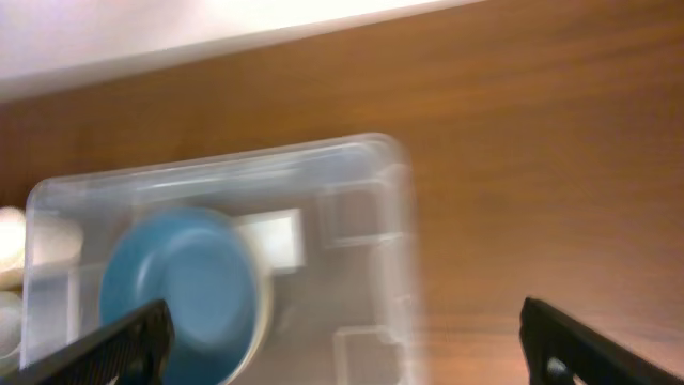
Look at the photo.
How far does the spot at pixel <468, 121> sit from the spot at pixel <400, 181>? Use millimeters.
~108 mm

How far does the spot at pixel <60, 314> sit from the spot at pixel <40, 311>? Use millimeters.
~21 mm

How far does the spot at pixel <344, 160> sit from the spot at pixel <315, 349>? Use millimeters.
~228 mm

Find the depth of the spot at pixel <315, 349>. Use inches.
~16.3 in

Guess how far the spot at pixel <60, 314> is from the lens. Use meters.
~0.374 m

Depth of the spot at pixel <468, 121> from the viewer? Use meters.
~0.413 m

